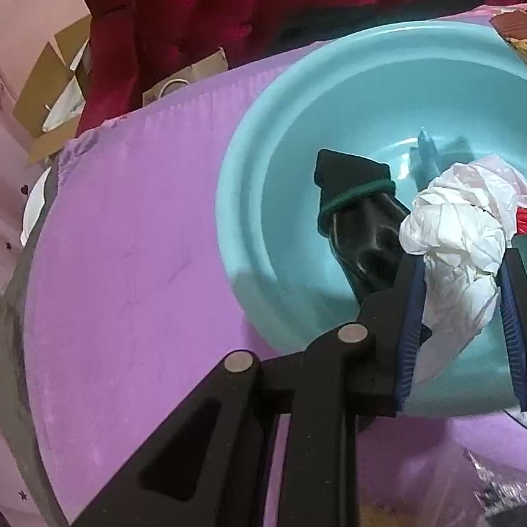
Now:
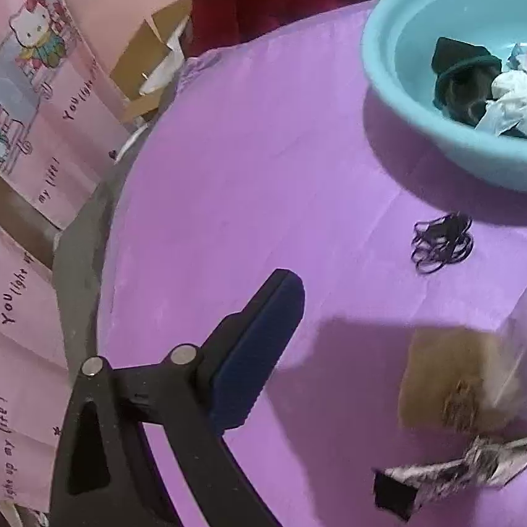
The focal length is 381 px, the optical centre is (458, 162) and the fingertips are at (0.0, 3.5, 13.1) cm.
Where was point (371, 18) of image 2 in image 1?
[235, 137]
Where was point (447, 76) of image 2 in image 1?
[329, 211]
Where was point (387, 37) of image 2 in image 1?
[254, 166]
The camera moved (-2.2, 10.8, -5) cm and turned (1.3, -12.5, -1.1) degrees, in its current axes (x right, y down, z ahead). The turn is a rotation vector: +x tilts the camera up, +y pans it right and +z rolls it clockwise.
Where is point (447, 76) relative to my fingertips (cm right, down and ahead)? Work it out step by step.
In image 1: (329, 211)
Lens distortion: small
Without the rotation = (329, 211) rotated by (-1.3, 12.5, 1.1) degrees = (415, 216)
Disparity in y = 216 - 76 = 140 px
Pixels from centre = 216 - 162 = 54 px
Depth = (focal length * move down - pixels from centre * move ahead) / disparity = (381 * 10.8 - 54 * (-5)) / 140 = (4114.8 - (-270)) / 140 = 4384.8 / 140 = 31.3 cm
Right of the camera = (x - centre x) * depth / focal length = (447 - 458) * 31.3 / 381 = -0.9 cm
Down from the camera = (y - centre y) * depth / focal length = (76 - 162) * 31.3 / 381 = -7.1 cm
Offset = (right, down, depth) - fingertips = (-0.9, -7.1, 31.3) - (0.0, 3.5, 13.1) = (-0.9, -10.6, 18.2) cm
Between the fingers? no
